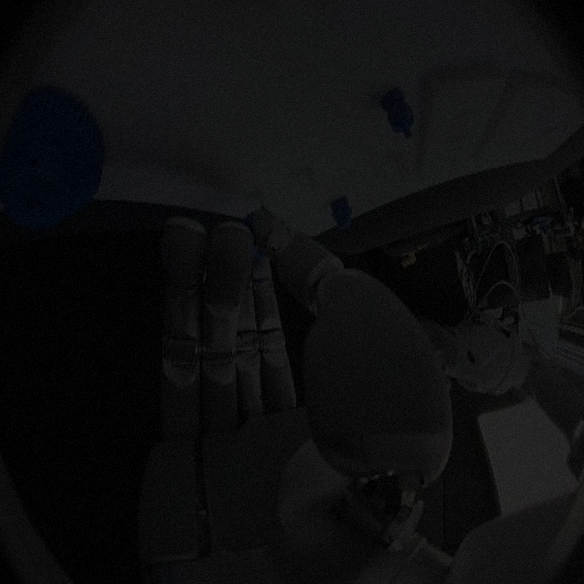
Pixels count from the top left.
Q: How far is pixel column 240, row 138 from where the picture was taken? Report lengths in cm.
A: I'd say 8.4 centimeters.
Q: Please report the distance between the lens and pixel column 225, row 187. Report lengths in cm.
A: It's roughly 11.9 centimeters from the lens.
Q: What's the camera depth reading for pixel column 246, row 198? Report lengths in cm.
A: It's roughly 14.0 centimeters from the lens.
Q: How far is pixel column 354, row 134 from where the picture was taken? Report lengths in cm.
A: Somewhere near 9.7 centimeters.
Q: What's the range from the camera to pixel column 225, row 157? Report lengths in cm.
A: It's roughly 9.3 centimeters from the lens.
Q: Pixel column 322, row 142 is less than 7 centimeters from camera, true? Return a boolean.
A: False
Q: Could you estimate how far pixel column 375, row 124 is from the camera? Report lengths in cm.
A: Close to 9.0 centimeters.
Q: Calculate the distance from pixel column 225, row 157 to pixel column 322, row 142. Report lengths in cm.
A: Straight line: 5.9 centimeters.
